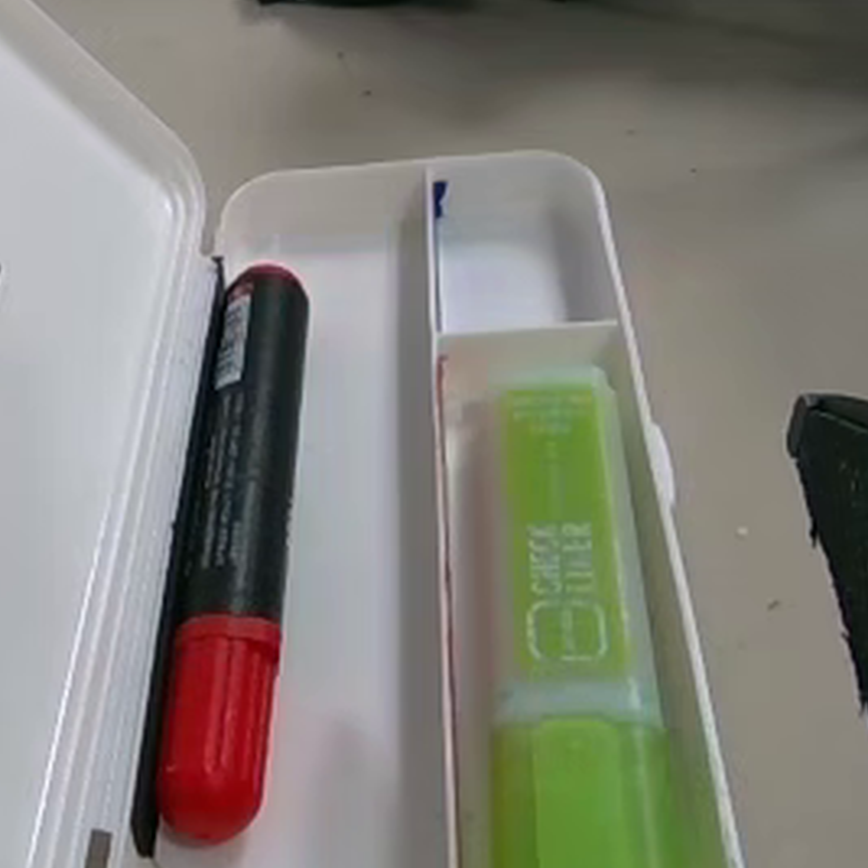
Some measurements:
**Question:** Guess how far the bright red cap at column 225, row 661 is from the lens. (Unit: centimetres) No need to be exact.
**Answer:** approx. 20 centimetres

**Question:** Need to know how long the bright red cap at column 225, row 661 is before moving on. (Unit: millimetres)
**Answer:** approx. 34 millimetres

